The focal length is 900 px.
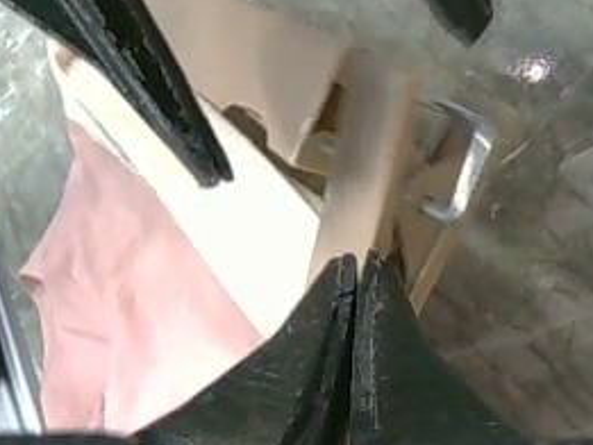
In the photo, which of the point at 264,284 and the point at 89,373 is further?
the point at 89,373

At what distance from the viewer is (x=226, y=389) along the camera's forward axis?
9.4 centimetres

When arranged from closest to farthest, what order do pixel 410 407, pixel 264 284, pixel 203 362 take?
pixel 410 407, pixel 264 284, pixel 203 362

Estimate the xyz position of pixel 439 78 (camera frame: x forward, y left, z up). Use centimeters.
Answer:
(27.1, -4.4, 4.4)

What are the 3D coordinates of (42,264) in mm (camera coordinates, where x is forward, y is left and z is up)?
(443, 120, -19)

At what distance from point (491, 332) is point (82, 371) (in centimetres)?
22.2

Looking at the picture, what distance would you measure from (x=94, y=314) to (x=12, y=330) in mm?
92

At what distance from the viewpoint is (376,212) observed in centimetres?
14.9

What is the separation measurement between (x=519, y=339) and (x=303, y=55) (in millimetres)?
107

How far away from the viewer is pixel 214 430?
0.08 metres

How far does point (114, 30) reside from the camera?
5.10 inches

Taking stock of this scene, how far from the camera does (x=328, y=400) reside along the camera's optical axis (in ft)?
0.30

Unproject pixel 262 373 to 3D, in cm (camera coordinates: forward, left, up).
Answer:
(9.8, 0.3, -1.6)

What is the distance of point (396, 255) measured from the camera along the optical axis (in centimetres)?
15.3

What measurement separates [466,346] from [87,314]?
0.21 metres

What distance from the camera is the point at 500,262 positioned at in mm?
250

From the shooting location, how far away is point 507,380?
9.72 inches

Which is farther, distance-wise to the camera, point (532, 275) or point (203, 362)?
point (203, 362)

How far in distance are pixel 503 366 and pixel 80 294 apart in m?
0.23

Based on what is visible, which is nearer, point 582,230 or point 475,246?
point 582,230

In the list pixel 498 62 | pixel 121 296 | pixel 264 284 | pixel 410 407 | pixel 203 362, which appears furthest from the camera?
pixel 121 296

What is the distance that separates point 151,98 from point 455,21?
0.06m

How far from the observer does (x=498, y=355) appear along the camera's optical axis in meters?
0.25
